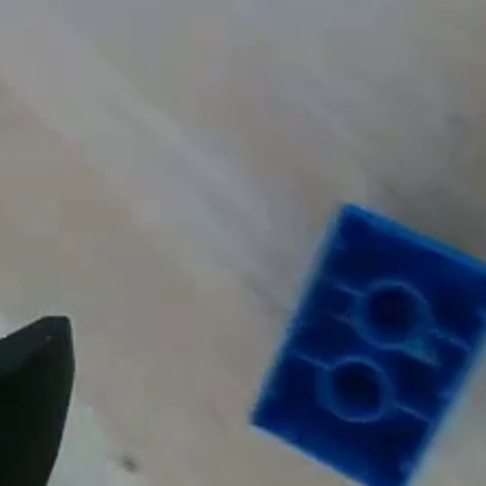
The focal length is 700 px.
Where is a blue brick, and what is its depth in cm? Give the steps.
Location: (383, 349)
Edges: (298, 308), (457, 393)
Span in the image = sqrt((457 - 298)^2 + (393 - 308)^2) = 180 px
True span: about 3.2 cm
Depth = focal length * true span / span in the image = 700 * 3.2 / 180 = 12.4 cm
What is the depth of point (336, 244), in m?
0.125
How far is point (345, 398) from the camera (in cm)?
13.1
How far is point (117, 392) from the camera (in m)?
0.173
